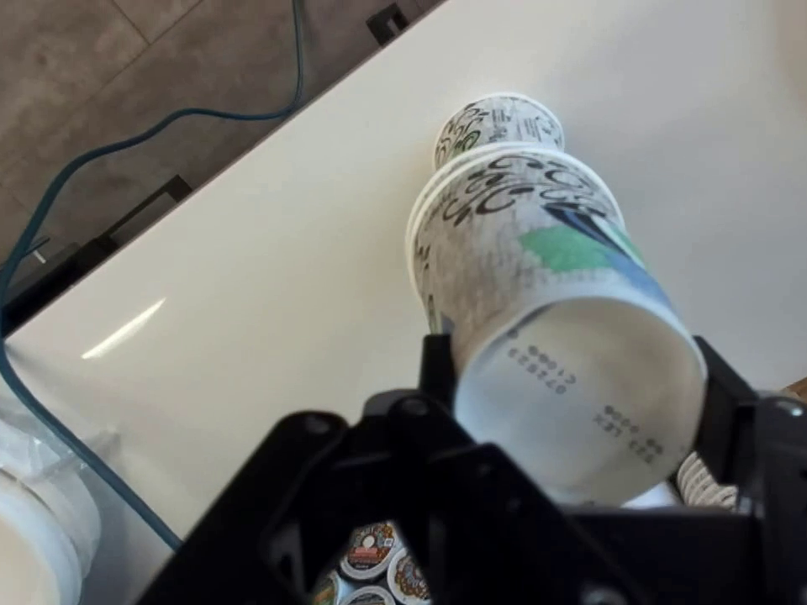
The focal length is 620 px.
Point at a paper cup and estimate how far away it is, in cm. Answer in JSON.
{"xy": [579, 362], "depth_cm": 14.7}
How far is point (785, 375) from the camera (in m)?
0.494
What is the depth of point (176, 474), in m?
0.545
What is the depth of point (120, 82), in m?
1.222
